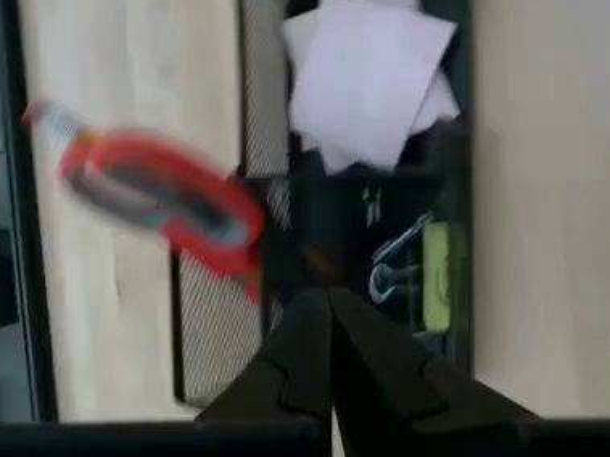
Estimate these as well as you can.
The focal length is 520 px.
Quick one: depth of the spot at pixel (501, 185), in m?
It's 0.246 m away.
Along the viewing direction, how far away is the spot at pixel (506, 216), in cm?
Estimated at 24.6 cm.
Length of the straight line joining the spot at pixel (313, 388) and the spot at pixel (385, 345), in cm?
They're about 1.7 cm apart.
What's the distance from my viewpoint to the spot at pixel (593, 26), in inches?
That's 8.6 in.
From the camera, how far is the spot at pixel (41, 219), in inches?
Looks like 19.0 in.
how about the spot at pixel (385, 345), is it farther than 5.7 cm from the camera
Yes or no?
Yes
